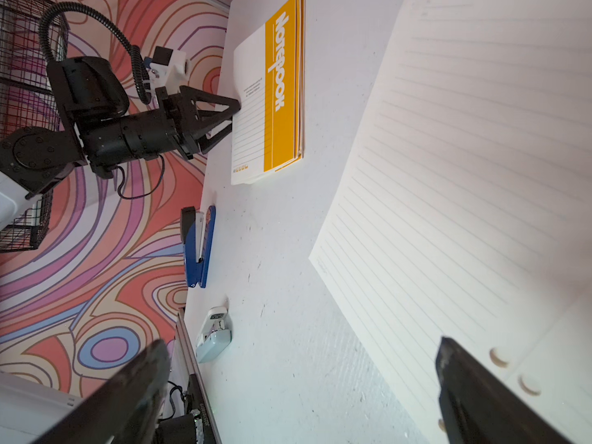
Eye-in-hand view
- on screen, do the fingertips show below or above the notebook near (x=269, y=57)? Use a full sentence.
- The fingertips appear below the notebook near (x=269, y=57) in the image.
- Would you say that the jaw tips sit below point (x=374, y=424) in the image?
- No.
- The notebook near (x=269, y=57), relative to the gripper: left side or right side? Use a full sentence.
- Aligning the TCP with the notebook near (x=269, y=57) requires a shift to the left.
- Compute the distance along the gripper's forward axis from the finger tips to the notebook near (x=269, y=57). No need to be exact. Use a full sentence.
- Along the tool axis, the notebook near (x=269, y=57) sits beyond the tool tip by 0.38 metres.
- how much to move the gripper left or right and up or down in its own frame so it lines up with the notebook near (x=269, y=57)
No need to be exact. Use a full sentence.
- To center the notebook near (x=269, y=57) on the tool axis, the gripper moves 0.06 metres left and 0.08 metres up.
